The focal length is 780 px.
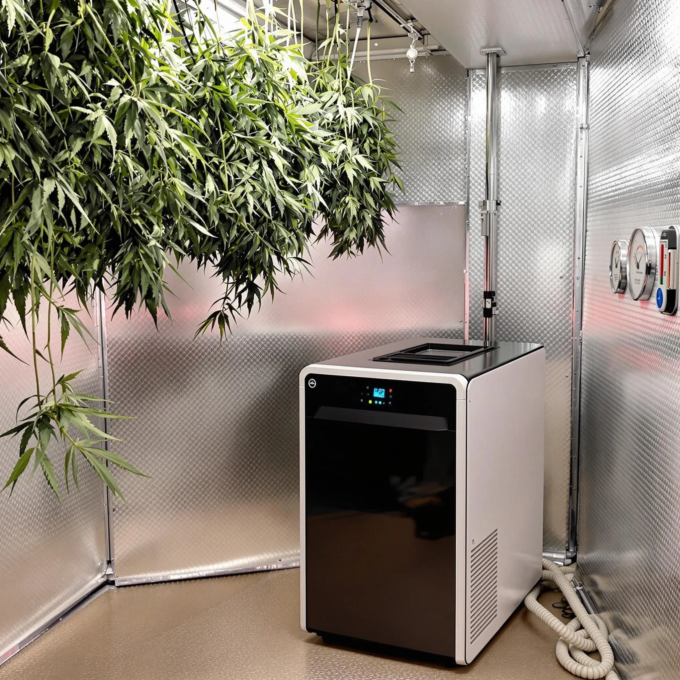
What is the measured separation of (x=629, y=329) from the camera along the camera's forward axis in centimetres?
270

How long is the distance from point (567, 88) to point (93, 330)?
2448 millimetres

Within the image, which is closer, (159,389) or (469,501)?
(469,501)

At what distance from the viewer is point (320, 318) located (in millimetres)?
3859

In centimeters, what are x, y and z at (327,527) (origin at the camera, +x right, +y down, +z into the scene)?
(-5, 72, 296)

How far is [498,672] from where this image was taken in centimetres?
283

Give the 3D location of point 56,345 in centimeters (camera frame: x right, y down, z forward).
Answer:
(-116, 2, 318)

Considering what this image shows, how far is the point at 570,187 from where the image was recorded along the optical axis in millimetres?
3691

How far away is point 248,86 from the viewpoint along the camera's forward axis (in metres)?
2.53

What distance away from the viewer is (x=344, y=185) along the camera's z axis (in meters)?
3.26

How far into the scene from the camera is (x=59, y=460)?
3230 mm

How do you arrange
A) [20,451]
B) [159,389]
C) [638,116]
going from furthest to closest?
[159,389] → [638,116] → [20,451]

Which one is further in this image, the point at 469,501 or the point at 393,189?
the point at 393,189

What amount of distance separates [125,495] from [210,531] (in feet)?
1.50

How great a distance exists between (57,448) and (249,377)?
3.05 ft

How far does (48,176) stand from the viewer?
1776mm

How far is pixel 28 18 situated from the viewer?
159 centimetres

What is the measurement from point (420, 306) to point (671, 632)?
6.79 feet

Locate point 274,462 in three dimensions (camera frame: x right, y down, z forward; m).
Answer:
(-0.32, 0.60, 3.83)

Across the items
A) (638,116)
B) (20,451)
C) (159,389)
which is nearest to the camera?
(20,451)

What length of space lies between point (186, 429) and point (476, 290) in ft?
5.15

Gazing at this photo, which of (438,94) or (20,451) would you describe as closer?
(20,451)

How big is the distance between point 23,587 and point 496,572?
1.86m
